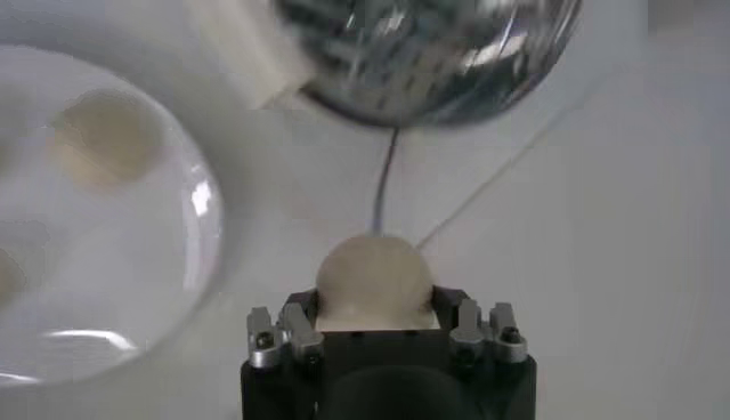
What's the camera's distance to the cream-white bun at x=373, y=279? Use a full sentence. The depth of the cream-white bun at x=373, y=279 is 9.1 inches.
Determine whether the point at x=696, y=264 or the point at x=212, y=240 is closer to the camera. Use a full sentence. Comparing the point at x=696, y=264 and the point at x=212, y=240, the smaller distance from the camera belongs to the point at x=212, y=240.
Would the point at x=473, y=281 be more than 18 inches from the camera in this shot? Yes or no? yes
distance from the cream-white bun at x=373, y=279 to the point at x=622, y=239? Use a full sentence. The actual distance between the cream-white bun at x=373, y=279 and the point at x=622, y=239 is close to 31.4 inches.
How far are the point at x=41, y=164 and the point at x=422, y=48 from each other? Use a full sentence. A string stretched from the point at x=41, y=164 to the point at x=422, y=48 would measure 14.7 inches.
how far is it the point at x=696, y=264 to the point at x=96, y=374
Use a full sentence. The Euclidean distance from the point at x=696, y=264 to the point at x=96, y=374 measures 50.6 inches.
